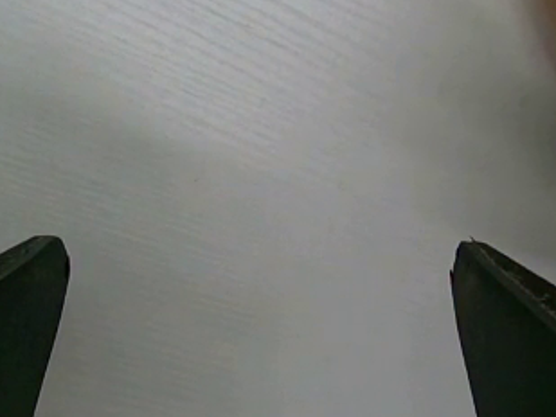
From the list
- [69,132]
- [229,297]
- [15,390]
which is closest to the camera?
[15,390]

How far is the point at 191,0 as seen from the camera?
0.273 metres

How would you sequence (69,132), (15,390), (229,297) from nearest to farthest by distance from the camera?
(15,390) < (69,132) < (229,297)

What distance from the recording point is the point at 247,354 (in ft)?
1.017

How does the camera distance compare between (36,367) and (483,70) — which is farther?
(483,70)

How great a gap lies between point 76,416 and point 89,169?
102 millimetres

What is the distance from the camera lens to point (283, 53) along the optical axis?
288mm

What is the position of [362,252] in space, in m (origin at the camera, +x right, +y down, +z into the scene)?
(0.038, 0.019, 0.317)

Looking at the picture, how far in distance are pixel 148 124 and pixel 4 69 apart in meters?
0.057

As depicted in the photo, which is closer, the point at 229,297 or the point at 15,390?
the point at 15,390

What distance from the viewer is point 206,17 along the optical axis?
0.906 ft

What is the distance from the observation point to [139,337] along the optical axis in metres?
0.294

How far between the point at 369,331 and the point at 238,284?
0.068 metres

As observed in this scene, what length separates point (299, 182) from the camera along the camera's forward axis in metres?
0.301

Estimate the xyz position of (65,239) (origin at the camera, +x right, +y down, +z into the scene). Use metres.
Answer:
(-0.083, 0.012, 0.277)

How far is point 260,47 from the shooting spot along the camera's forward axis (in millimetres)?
285

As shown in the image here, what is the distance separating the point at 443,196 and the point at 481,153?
2.7 centimetres

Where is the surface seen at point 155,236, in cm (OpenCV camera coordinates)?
(-4.9, 1.1, 28.7)

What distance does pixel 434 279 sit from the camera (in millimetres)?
331

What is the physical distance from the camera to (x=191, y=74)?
27.9 centimetres

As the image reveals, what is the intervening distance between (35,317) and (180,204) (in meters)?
0.154

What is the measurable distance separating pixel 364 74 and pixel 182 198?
0.307ft

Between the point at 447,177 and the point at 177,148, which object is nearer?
the point at 177,148
